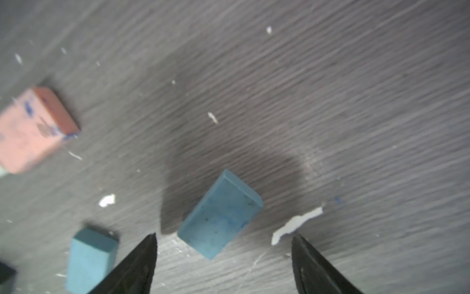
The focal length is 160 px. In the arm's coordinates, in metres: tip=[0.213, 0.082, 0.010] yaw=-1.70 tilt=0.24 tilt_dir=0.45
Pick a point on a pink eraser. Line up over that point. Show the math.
Pink eraser: pixel (38, 125)
Spot straight below the gripper: (229, 241)
Offset right in the picture ≈ -0.094 m
Offset up in the picture ≈ 0.062 m
Picture right, in the arm's axes = (cos(yaw), sin(yaw)) = (cos(-1.70), sin(-1.70)) = (-0.129, -0.992)
Picture up, in the arm's axes = (-sin(yaw), cos(yaw)) = (0.992, -0.129)
Move = offset right × picture right + offset up × picture up = -0.094 × (-0.129, -0.992) + 0.062 × (0.992, -0.129) = (0.074, 0.085) m
New position = tip + move = (0.213, 0.082) + (0.074, 0.085) = (0.287, 0.167) m
Distance to move = √(0.074² + 0.085²) = 0.113 m
Lined up to begin with (within 0.02 m)? 0.113 ≥ 0.02, so no
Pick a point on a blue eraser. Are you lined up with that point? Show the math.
Blue eraser: pixel (230, 204)
Spot straight below the gripper: (229, 241)
Offset right in the picture ≈ 0.002 m
Offset up in the picture ≈ 0.026 m
Picture right, in the arm's axes = (cos(yaw), sin(yaw)) = (cos(-1.70), sin(-1.70)) = (-0.129, -0.992)
Picture up, in the arm's axes = (-sin(yaw), cos(yaw)) = (0.992, -0.129)
Move = offset right × picture right + offset up × picture up = 0.002 × (-0.129, -0.992) + 0.026 × (0.992, -0.129) = (0.026, -0.005) m
New position = tip + move = (0.213, 0.082) + (0.026, -0.005) = (0.239, 0.077) m
Distance to move = √(0.026² + (-0.005)²) = 0.026 m
Lined up (within 0.02 m)? 0.026 ≥ 0.02, so no
